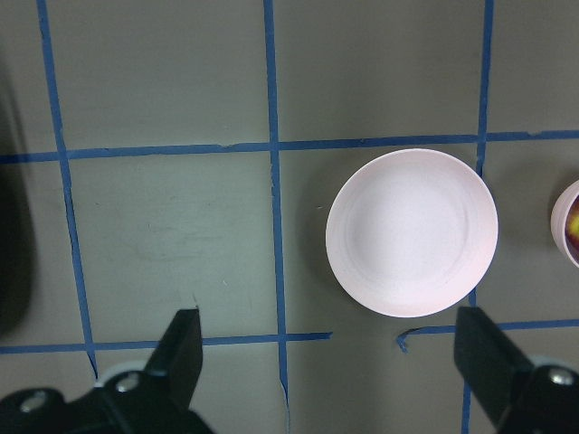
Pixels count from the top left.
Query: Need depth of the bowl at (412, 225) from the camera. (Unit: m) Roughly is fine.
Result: It's 0.50 metres away.
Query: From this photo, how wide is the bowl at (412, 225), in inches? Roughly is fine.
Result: About 8 inches.
